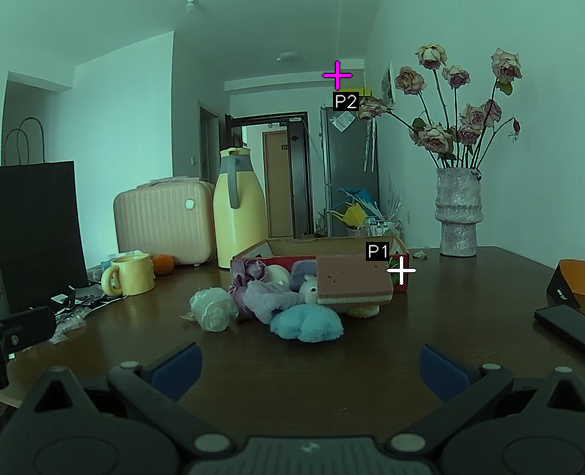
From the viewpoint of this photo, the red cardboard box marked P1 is 57.5 centimeters away.
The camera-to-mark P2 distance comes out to 405.8 centimeters.
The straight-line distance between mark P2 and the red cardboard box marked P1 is 415.4 centimeters.
